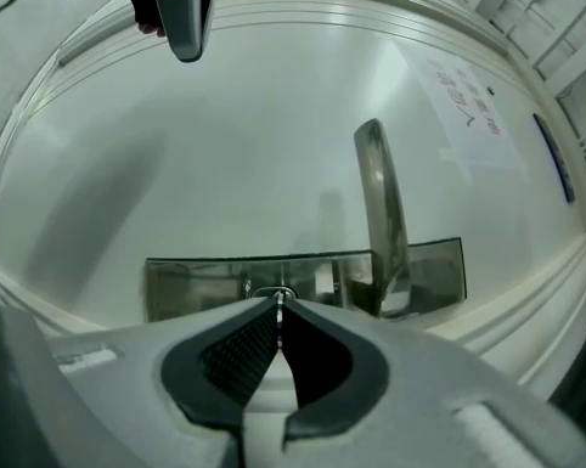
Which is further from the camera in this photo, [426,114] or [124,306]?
[426,114]

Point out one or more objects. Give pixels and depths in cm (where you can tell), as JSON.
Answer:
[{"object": "door", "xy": [196, 136], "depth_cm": 17.4}, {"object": "keyhole", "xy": [279, 292]}, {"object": "lock plate", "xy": [196, 285], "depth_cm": 14.9}]

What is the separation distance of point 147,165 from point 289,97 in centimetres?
19.2

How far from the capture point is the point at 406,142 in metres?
0.18

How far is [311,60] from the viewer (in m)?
0.20

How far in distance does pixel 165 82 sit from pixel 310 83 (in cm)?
22.6

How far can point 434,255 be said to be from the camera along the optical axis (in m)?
0.16

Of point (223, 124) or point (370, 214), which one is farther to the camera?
point (223, 124)

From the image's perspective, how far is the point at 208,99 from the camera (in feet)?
0.60

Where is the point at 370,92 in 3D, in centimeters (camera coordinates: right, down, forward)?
(10.8, -18.4, 19.2)

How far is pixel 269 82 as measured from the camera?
0.618 feet

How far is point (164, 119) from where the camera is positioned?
176 mm

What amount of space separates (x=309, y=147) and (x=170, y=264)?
7.13 inches

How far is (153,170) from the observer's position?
0.548 feet

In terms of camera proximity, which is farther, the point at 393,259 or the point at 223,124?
the point at 223,124

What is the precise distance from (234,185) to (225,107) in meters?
0.11

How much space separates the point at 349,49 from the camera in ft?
0.67

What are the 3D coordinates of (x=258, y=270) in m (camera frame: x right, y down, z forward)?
(-0.029, 0.032, 0.156)
